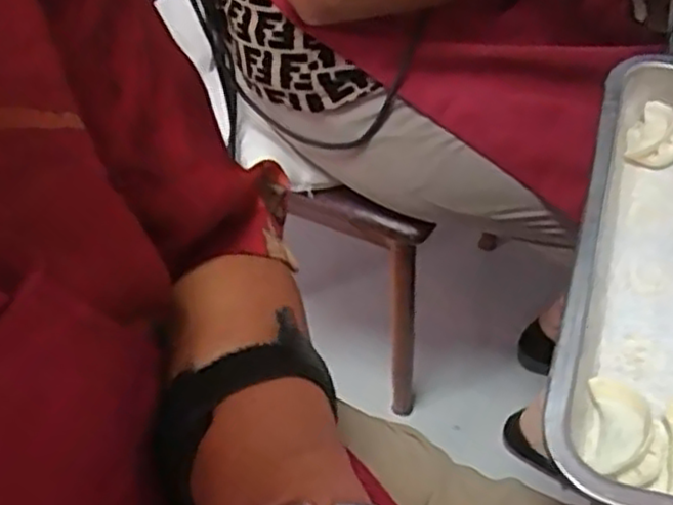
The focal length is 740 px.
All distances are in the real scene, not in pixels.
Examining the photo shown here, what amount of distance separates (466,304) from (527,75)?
65.0 cm

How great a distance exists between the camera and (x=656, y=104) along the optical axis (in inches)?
20.23

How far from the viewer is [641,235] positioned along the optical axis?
462mm

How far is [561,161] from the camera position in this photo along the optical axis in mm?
648

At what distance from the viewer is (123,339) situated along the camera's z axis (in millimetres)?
243

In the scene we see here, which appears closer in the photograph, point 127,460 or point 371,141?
point 127,460

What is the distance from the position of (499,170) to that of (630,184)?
175 millimetres

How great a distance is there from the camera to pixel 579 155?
661 mm

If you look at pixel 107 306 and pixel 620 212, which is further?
pixel 620 212

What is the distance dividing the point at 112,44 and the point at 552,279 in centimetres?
99.7

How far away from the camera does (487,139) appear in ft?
2.13

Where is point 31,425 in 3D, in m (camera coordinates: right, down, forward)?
(-0.083, 0.047, 0.211)

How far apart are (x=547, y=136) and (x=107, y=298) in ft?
1.68

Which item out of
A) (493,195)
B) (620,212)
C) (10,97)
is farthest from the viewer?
(493,195)

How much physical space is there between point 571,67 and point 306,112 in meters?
0.25

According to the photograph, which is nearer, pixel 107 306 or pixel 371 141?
pixel 107 306

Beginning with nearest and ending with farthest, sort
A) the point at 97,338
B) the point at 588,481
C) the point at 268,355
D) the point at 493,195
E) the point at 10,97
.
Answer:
the point at 10,97, the point at 97,338, the point at 268,355, the point at 588,481, the point at 493,195

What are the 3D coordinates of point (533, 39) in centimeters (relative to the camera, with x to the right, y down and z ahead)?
(17.9, -19.4, 66.3)

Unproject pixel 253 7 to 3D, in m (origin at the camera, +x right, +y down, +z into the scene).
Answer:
(-0.070, -0.211, 0.654)

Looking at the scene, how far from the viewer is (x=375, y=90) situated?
0.64 metres

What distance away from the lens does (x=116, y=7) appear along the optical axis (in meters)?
0.23

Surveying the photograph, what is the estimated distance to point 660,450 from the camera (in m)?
0.35

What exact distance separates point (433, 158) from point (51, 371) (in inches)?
19.56
